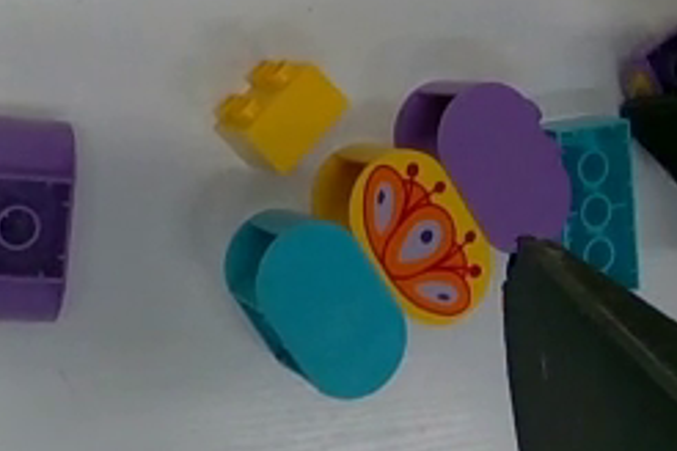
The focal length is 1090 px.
> Looking from the bottom of the picture upward, is the small yellow brick located at (284, 114) seen later than the purple brick located at (17, 218)? Answer in JSON.
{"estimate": "yes"}
> If the robot turned its wrist camera as little as possible so that the purple brick located at (17, 218) ended up dead centre, would it turn right or left? Answer in JSON.
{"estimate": "left"}
> Suppose I flip the picture like a mirror. Where does the small yellow brick located at (284, 114) land relative to the purple brick located at (17, 218): right or left? Answer in JSON.
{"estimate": "left"}
> If you pan a magnifier downward starting at the photo's top edge, which of the small yellow brick located at (284, 114) or the purple brick located at (17, 218) does it pass over first? Answer in JSON.
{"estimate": "the small yellow brick"}
